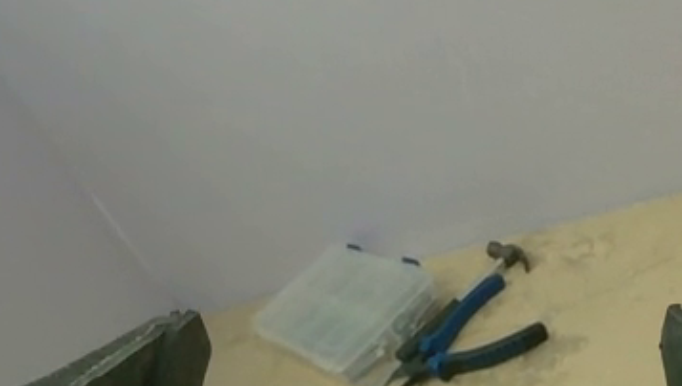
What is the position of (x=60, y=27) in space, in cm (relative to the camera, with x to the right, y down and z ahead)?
(-31.1, -18.6, 96.7)

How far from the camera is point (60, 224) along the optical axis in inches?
42.16

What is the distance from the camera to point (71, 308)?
3.455 feet

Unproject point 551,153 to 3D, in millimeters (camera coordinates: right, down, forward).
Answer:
(208, -39, 801)

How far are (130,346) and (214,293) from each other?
1.027 metres

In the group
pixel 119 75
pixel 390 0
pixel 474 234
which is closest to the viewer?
pixel 390 0

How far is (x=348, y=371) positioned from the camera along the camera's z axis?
0.793 meters

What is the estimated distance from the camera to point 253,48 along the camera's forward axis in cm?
87.6

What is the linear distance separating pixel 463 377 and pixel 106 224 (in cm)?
57.9

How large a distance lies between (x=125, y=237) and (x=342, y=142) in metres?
0.386

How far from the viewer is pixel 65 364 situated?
102.4 cm

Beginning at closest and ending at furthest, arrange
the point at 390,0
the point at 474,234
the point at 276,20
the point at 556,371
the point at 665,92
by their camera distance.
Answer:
1. the point at 556,371
2. the point at 665,92
3. the point at 390,0
4. the point at 276,20
5. the point at 474,234

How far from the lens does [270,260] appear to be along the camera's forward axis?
105.3 centimetres

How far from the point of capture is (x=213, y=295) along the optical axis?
114.0 centimetres

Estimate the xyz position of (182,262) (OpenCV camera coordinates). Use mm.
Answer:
(-203, 90, 1125)

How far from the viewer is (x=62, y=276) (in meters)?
1.051

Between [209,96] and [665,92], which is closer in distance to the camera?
[665,92]

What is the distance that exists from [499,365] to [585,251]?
0.148m

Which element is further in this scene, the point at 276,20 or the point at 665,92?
the point at 276,20

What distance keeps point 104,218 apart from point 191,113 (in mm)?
243

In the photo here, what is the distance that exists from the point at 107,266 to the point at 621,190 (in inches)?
25.91

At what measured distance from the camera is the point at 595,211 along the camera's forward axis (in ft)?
2.678

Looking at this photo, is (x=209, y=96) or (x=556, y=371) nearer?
(x=556, y=371)
